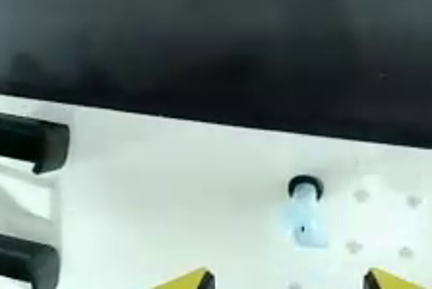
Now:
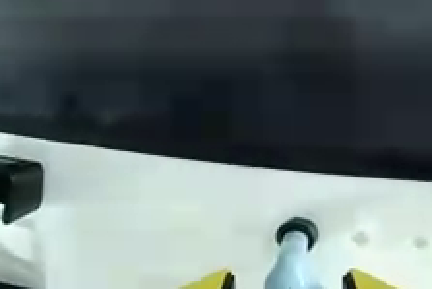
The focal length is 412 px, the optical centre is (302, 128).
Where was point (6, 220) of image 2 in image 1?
[34, 176]
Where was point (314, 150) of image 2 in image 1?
[321, 117]
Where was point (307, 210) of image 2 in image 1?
[314, 169]
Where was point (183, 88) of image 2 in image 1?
[204, 60]
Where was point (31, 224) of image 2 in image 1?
[54, 181]
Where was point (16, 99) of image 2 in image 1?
[40, 69]
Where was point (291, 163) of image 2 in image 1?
[300, 128]
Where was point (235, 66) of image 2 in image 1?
[252, 42]
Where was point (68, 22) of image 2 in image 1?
out of view
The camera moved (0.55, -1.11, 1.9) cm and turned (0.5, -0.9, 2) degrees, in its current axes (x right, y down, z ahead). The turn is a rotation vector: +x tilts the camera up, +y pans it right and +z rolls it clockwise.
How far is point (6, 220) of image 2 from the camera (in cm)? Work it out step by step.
Same point in image 1: (34, 176)
Lens distortion: too large to triangulate
Depth by eye ≈ 12.1 cm
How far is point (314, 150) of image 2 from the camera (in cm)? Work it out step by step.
Same point in image 1: (321, 117)
Lens distortion: small
Corrected for the turn = (321, 117) rotated by (-0.5, 0.9, -2) degrees = (327, 120)
Shift in y = 120 − 150 = -30 px
Pixels from centre = 120 − 128 = -8 px
Depth = (focal length × move down − pixels from centre × move ahead) / shift = (412 × (-1.11) − (-8) × 1.9) / (-30) = (-457.32 − (-15.2)) / (-30) = -442.12 / (-30) = 14.7 cm
